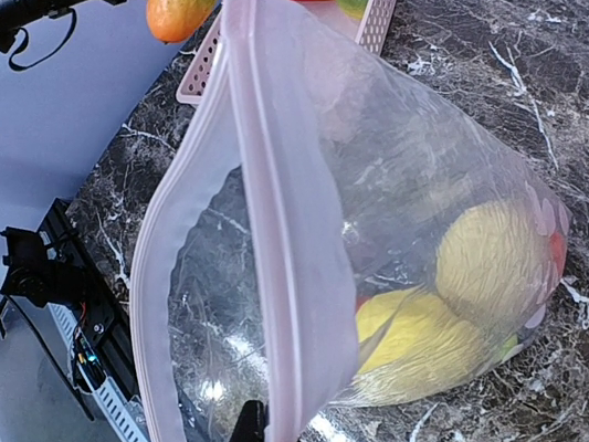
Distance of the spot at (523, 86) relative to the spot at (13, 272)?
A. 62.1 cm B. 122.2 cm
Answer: A. 62.1 cm
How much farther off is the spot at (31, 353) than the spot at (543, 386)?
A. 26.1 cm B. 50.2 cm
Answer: A. 26.1 cm
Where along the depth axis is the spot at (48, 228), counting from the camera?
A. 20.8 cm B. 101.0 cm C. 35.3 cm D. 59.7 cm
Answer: D. 59.7 cm
